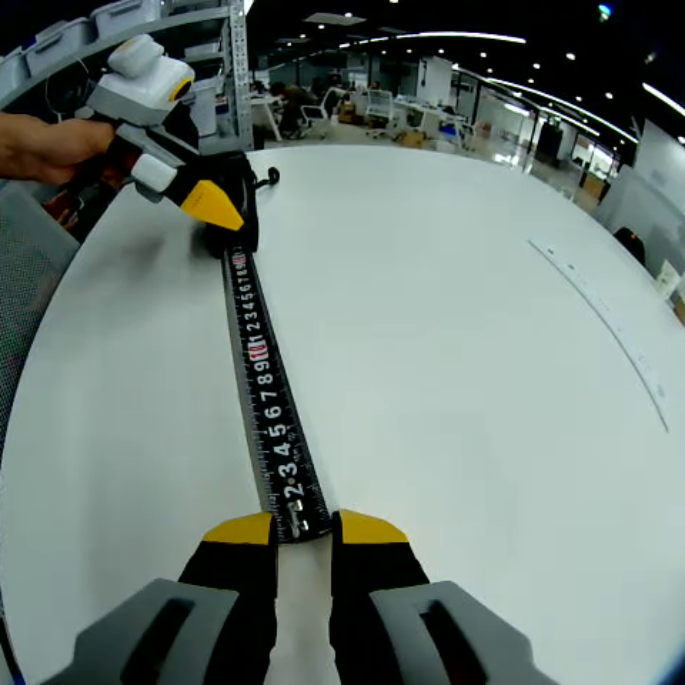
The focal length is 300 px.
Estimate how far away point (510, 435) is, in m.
0.145
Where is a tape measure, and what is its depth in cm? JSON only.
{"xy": [288, 481], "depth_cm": 11.8}
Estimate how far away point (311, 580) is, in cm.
10.7
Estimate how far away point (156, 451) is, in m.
0.142
